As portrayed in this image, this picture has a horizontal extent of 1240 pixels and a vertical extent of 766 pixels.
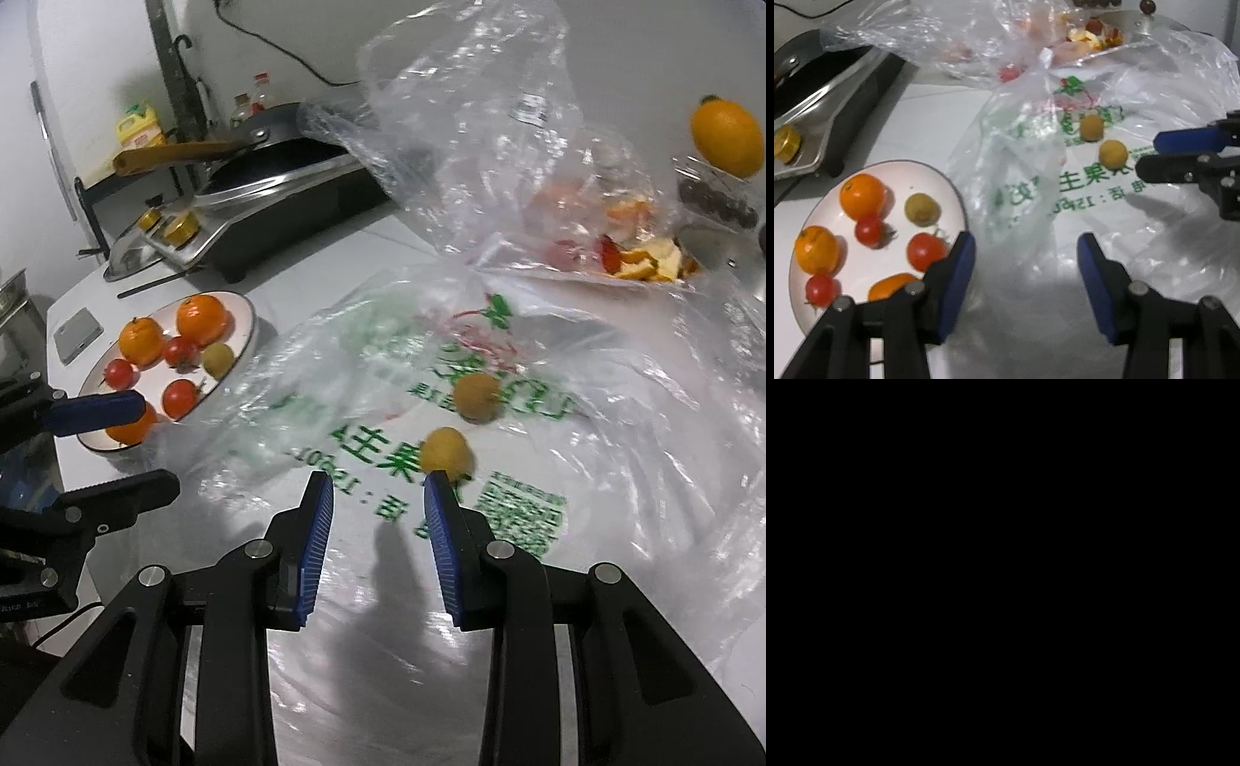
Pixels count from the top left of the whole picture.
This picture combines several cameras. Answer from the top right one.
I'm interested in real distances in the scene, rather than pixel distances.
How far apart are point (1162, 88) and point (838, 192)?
1.140 ft

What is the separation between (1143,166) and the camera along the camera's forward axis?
141 mm

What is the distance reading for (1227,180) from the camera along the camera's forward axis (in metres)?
0.079

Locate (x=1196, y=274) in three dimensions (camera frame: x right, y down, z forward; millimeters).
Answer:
(135, 64, 141)

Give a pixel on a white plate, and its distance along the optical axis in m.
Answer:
(955, 200), 0.182 m

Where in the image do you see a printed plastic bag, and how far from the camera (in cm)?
(1047, 197), 20.8 cm

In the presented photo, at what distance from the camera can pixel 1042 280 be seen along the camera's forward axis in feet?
0.539

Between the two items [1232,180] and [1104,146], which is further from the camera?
[1104,146]

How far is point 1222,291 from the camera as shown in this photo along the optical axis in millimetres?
125

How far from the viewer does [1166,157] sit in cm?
12.7

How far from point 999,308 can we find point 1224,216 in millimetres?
139

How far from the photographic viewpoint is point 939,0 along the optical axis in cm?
24.6

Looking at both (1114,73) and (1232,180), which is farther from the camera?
(1114,73)

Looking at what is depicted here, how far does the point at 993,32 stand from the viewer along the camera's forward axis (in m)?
0.287

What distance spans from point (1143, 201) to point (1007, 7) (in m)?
0.295

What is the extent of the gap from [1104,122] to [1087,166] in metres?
0.067

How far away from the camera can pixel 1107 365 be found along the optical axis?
0.118 metres

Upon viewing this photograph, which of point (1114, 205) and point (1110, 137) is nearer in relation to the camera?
point (1114, 205)

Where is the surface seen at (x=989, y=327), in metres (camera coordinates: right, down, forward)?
(-0.012, 0.088, 0.147)
